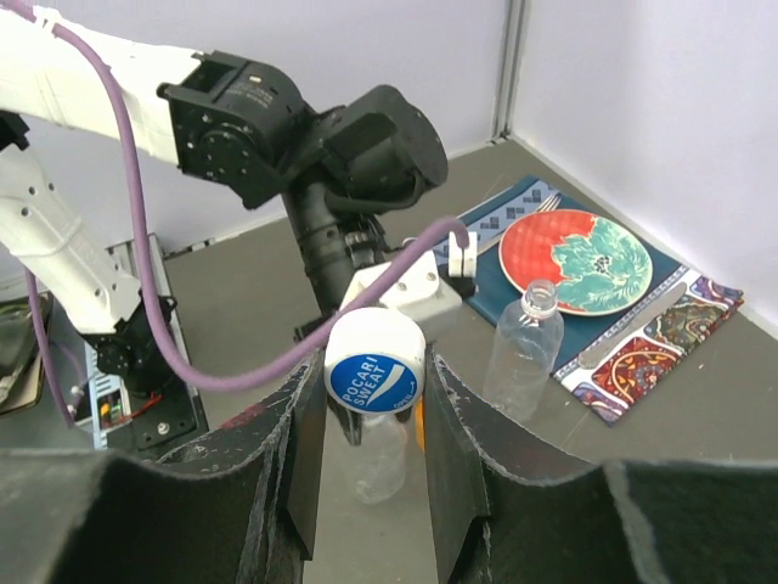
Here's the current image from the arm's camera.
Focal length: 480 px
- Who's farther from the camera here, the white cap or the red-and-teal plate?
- The red-and-teal plate, by depth.
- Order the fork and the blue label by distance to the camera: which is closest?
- The blue label is closest.
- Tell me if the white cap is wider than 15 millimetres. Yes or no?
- yes
